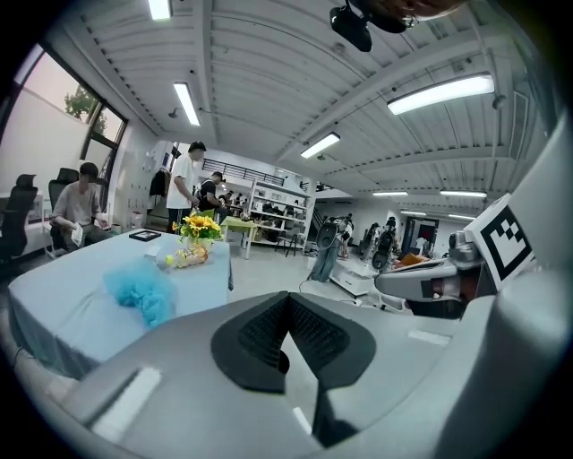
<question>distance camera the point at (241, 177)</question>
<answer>~5.35 m</answer>
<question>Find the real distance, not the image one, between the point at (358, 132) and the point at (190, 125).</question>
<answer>~3.99 m</answer>
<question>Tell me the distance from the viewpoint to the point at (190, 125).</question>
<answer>~2.61 m</answer>
